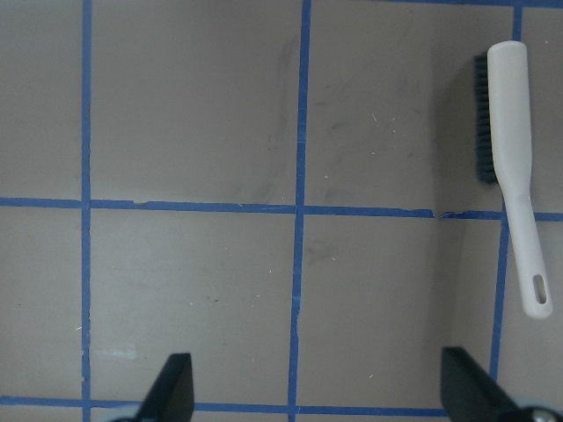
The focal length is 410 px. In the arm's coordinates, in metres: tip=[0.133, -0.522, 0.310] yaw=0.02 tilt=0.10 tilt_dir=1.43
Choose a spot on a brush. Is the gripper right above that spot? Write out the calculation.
Brush: at (503, 149)
Spot straight below the gripper: (292, 260)
Error right in the image ≈ 0.213 m
Error up in the image ≈ 0.114 m
Image right, in the arm's axes = (cos(yaw), sin(yaw)) = (cos(0.02), sin(0.02)) = (1.000, 0.020)
Image up, in the arm's axes = (-sin(yaw), cos(yaw)) = (-0.020, 1.000)
Move = error right · image right + error up · image up = 0.213 · (1.000, 0.020) + 0.114 · (-0.020, 1.000) = (0.211, 0.118) m
Target = tip + move = (0.133, -0.522) + (0.211, 0.118) = (0.344, -0.404) m
Distance to move = √(0.211² + 0.118²) = 0.242 m
Lined up (within 0.02 m)? 0.242 ≥ 0.02, so no
